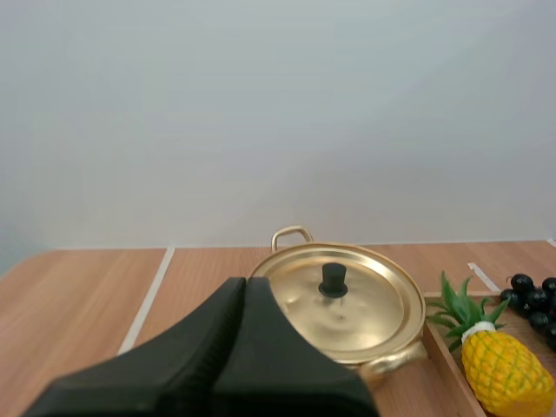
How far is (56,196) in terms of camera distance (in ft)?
1.618

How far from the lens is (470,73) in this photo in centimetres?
43.5

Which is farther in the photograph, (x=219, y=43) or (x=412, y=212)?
(x=412, y=212)

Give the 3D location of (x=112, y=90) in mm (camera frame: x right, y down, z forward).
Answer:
(-221, -149, 431)

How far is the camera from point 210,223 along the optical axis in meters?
0.521

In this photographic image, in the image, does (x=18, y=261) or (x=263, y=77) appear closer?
(x=263, y=77)

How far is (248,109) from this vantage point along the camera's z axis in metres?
0.447

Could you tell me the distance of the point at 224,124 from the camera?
1.495 feet

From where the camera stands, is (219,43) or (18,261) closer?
(219,43)

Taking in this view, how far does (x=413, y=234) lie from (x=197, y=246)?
1.141 ft

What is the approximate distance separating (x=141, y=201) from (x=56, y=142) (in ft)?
0.442

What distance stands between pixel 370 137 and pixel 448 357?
28.6 centimetres

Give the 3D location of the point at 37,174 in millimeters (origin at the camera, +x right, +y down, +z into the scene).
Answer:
(-352, -46, 478)

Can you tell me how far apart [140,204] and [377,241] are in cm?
37.3

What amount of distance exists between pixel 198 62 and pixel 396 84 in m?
0.255

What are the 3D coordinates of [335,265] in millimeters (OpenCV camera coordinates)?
(50, 58, 328)

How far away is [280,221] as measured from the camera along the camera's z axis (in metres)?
0.523

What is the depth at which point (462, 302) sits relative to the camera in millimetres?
341

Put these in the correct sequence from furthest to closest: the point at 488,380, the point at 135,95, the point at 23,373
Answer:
the point at 135,95, the point at 23,373, the point at 488,380

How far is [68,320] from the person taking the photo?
40.7 cm

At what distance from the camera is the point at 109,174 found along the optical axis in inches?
18.94

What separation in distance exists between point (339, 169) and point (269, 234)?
0.149 meters

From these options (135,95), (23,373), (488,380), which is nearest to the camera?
(488,380)
